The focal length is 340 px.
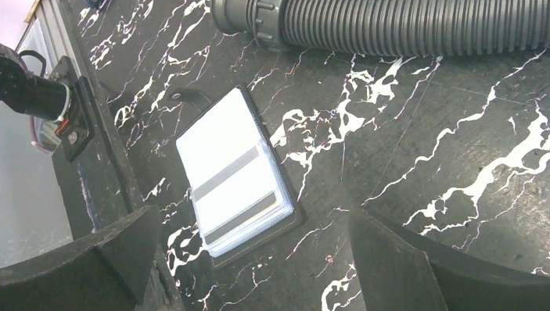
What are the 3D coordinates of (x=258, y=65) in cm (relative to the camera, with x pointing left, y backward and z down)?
(1.7, -33.7, -8.9)

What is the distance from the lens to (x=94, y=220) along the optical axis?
1.454 feet

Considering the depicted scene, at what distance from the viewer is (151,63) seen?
1.432 ft

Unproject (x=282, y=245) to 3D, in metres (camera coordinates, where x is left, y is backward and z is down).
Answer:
(-0.006, -0.287, 0.077)

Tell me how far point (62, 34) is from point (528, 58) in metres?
0.690

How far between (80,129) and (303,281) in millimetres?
413

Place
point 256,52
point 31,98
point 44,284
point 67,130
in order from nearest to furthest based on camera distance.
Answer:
point 44,284, point 256,52, point 31,98, point 67,130

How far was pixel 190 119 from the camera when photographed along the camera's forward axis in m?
0.377

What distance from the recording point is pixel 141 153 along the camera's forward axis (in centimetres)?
41.5

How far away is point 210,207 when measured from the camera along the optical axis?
0.316 meters

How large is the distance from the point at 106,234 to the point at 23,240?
0.599 m

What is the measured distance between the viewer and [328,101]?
0.946 ft

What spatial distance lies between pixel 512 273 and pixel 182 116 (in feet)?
1.162

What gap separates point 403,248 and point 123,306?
0.287ft

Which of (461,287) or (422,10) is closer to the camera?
(461,287)

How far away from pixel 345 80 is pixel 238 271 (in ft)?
0.631

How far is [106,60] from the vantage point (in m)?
0.502

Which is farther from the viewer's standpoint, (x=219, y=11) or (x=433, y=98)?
(x=219, y=11)

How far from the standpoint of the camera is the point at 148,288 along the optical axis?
14.56 inches

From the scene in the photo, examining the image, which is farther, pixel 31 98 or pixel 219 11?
pixel 31 98

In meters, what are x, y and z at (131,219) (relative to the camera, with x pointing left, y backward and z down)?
(0.051, -0.117, 0.023)

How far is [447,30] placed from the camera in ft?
0.723

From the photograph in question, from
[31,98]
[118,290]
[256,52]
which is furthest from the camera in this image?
[31,98]
